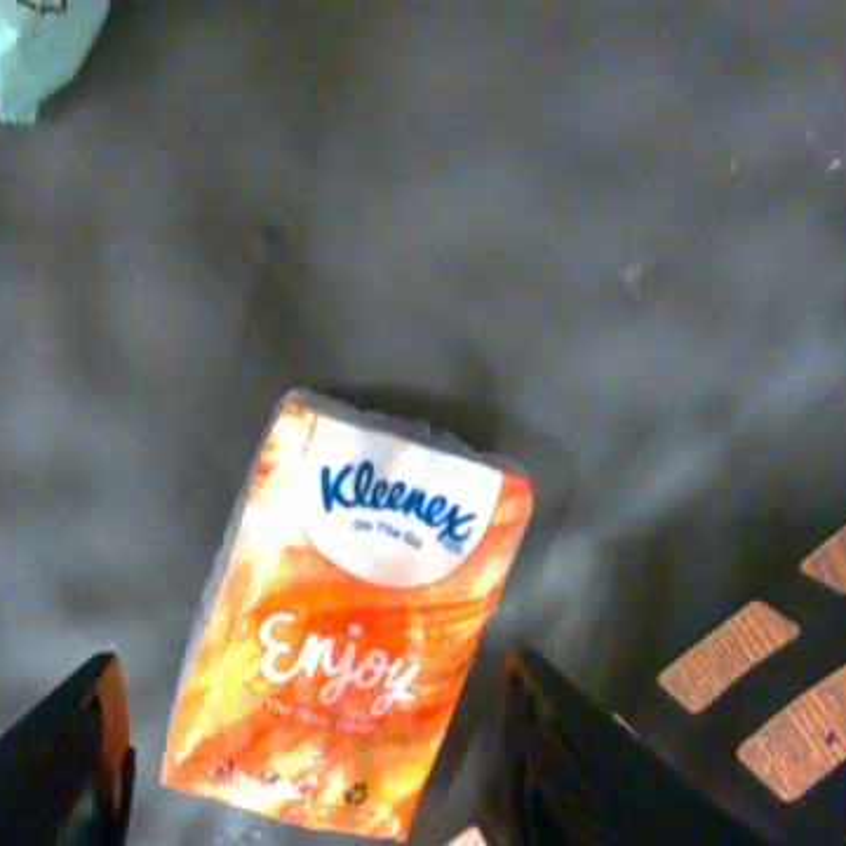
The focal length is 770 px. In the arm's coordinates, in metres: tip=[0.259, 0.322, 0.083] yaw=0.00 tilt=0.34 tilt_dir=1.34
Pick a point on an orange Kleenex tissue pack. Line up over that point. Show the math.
Orange Kleenex tissue pack: at (353, 623)
Where the gripper would land: (296, 594)
Gap right in the image ≈ 0.010 m
Gap up in the image ≈ -0.005 m
Image right, in the arm's axes = (cos(yaw), sin(yaw)) = (cos(0.00), sin(0.00)) = (1.000, 0.000)
Image up, in the arm's axes = (-sin(yaw), cos(yaw)) = (0.000, 1.000)
Move = gap right × image right + gap up × image up = 0.010 × (1.000, 0.000) + (-0.005) × (0.000, 1.000) = (0.010, -0.005) m
New position = tip + move = (0.259, 0.322) + (0.010, -0.005) = (0.269, 0.317) m
Length of the move = √(0.010² + (-0.005)²) = 0.011 m
Lined up before the move (within 0.02 m)? 0.011 < 0.02, so yes
